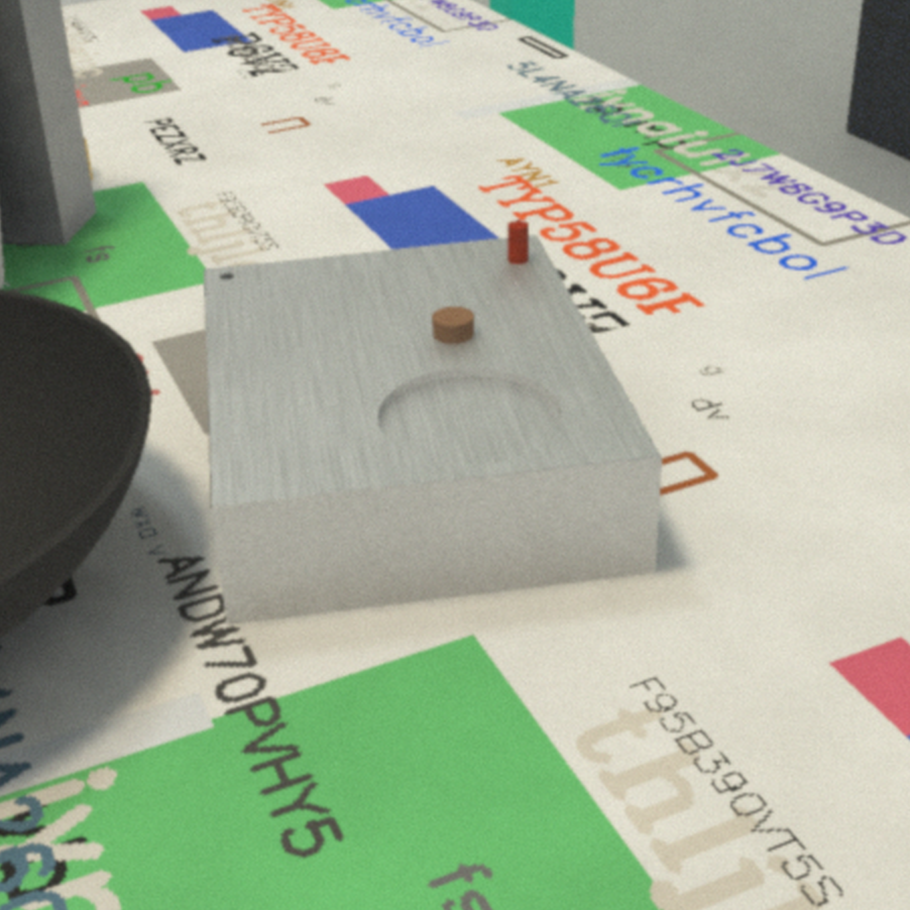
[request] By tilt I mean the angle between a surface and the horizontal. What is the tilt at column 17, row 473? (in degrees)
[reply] 32 degrees
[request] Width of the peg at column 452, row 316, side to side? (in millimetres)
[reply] 13 mm
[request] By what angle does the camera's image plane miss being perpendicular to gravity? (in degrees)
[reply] 56 degrees
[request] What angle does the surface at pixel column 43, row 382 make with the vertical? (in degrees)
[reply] 37 degrees
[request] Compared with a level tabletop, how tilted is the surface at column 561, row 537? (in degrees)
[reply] 90 degrees
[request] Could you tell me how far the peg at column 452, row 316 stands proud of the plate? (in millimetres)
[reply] 6 mm
